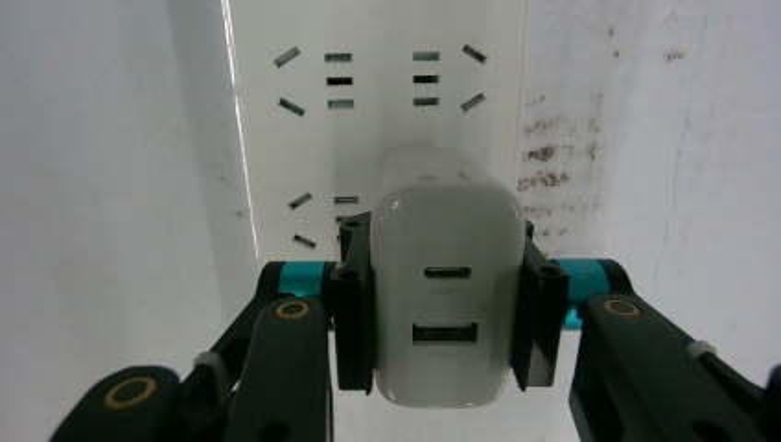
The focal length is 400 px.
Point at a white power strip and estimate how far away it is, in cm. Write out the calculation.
Location: (367, 76)
Edges: (244, 130), (516, 130)
Size in pixels = 516 - 244 = 272 px
Physical size ~ 8.2 cm
Distance from the camera = focal length * physical size / size in pixels = 400 * 8.2 / 272 = 12.1 cm
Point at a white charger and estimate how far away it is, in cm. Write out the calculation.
Location: (448, 236)
Edges: (376, 277), (518, 277)
Size in pixels = 518 - 376 = 142 px
Physical size ~ 2.9 cm
Distance from the camera = focal length * physical size / size in pixels = 400 * 2.9 / 142 = 8.2 cm
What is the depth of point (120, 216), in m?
0.149
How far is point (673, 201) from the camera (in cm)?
16.9
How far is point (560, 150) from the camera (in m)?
0.157
